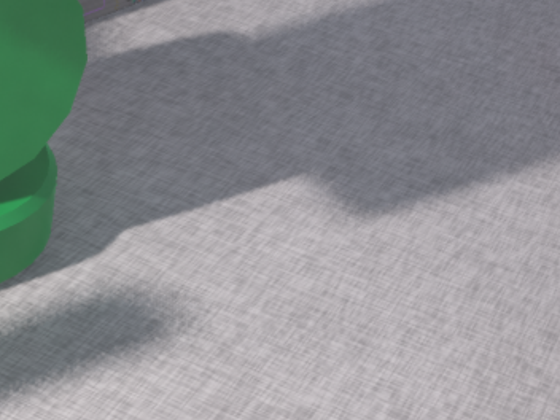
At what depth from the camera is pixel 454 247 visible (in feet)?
2.37

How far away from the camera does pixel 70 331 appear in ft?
2.00

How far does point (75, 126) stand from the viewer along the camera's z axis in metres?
0.76

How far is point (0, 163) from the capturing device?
0.60 meters

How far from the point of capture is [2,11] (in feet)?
1.86

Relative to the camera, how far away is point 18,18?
0.57m

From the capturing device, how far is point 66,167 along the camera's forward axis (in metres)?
0.72
